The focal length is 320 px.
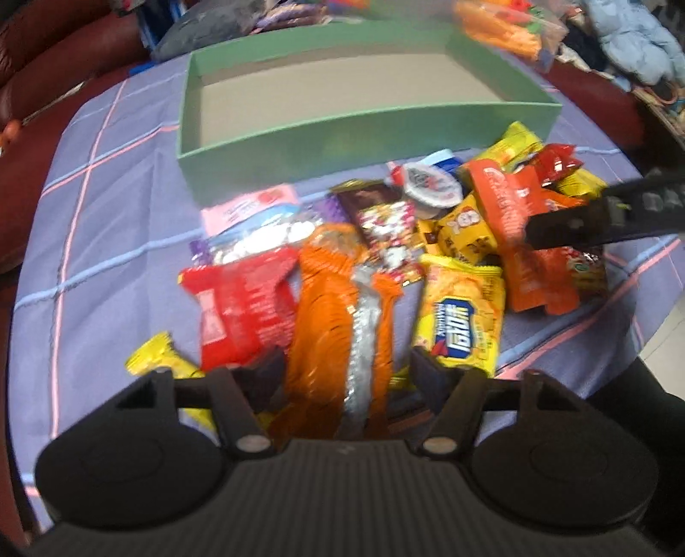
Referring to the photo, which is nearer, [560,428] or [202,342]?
[560,428]

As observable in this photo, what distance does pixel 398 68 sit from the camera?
364 mm

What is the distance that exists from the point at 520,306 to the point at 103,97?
2.153 ft

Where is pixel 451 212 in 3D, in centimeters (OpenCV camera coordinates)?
(7.3, -4.3, 20.7)

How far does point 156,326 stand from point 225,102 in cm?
26.9

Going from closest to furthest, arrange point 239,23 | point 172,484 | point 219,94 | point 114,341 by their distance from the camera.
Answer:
1. point 172,484
2. point 114,341
3. point 219,94
4. point 239,23

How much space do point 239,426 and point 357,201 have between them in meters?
0.178

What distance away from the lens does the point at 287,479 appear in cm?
4.9

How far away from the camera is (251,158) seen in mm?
215

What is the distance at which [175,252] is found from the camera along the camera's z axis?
21.8cm

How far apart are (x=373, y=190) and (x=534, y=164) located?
0.466ft

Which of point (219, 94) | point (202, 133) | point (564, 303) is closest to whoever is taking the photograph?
point (564, 303)

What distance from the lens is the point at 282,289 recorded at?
7.07 inches

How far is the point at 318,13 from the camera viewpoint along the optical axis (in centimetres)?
54.0

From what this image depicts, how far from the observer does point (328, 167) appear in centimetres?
25.1

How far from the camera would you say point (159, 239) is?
224 millimetres

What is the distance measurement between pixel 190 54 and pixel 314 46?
0.166m

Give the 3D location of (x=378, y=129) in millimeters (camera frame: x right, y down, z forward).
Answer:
(26, -114, 230)

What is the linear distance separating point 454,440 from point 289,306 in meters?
0.131

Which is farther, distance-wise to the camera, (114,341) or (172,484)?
(114,341)

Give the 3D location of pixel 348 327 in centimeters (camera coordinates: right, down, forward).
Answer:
(0.1, 2.4, 14.5)

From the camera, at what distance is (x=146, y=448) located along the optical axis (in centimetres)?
5.0

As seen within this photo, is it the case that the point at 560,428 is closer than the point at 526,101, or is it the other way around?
the point at 560,428
